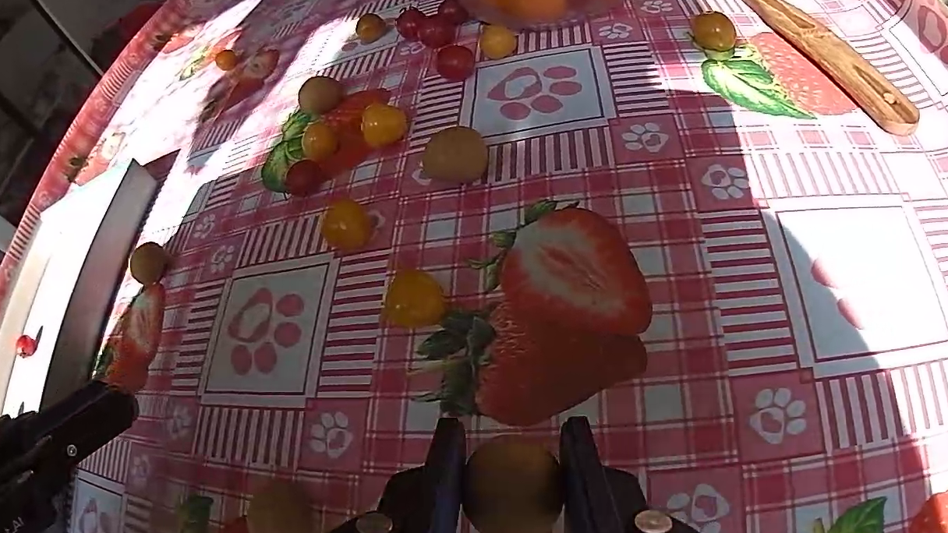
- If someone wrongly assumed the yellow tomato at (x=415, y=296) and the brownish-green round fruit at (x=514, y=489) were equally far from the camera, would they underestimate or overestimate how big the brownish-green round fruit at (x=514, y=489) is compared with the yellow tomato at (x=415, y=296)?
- Overestimate
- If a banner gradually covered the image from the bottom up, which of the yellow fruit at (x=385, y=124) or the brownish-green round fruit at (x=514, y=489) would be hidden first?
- The brownish-green round fruit
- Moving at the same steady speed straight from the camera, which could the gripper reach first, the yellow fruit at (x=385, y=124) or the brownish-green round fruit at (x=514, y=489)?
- The brownish-green round fruit
